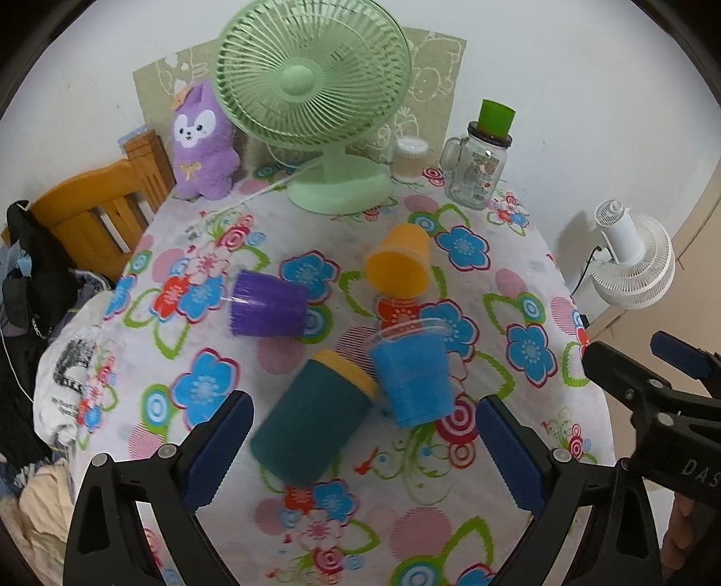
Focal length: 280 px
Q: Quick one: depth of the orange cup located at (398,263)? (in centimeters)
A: about 27.7 cm
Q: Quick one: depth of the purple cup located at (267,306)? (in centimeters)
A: about 24.4 cm
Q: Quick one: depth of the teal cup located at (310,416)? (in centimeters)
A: about 19.7 cm
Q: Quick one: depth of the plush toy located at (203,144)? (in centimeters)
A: about 33.2 cm
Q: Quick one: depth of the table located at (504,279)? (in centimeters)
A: about 35.0 cm
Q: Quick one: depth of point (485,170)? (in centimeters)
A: about 36.0 cm
